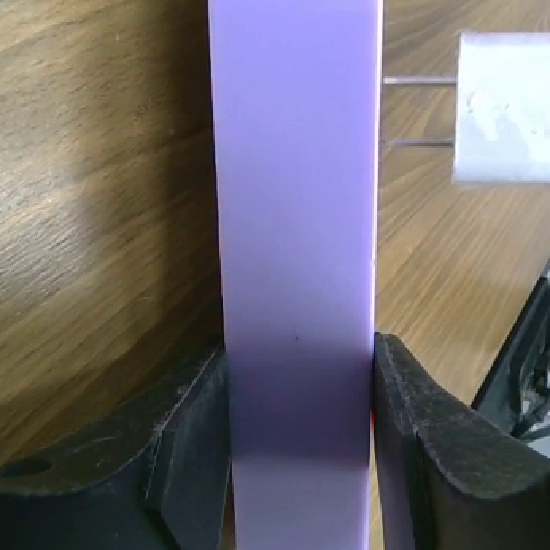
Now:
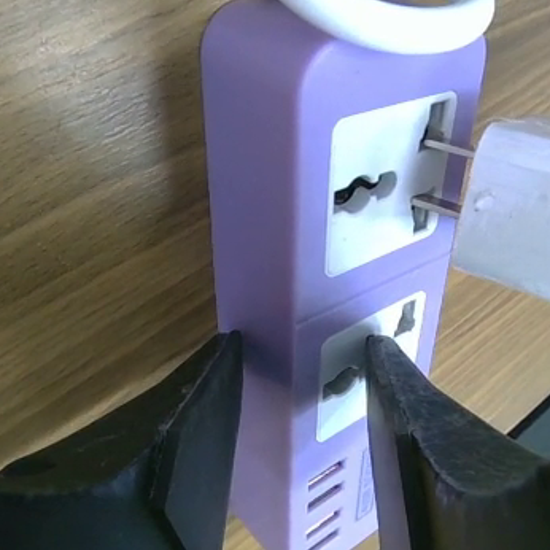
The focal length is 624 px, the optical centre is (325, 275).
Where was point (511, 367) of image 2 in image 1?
hidden
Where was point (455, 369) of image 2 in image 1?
hidden
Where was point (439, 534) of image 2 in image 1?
on the gripper
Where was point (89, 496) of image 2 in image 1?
on the gripper
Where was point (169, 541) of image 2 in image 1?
on the gripper
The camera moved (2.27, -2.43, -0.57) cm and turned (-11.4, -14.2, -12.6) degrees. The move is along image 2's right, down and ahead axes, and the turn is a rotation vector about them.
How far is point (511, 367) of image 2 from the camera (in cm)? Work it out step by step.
Match in image 1: hidden, so can't triangulate
Depth ≈ 29.9 cm
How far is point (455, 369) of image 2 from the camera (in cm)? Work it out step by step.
Match in image 1: hidden, so can't triangulate
Depth ≈ 25.9 cm
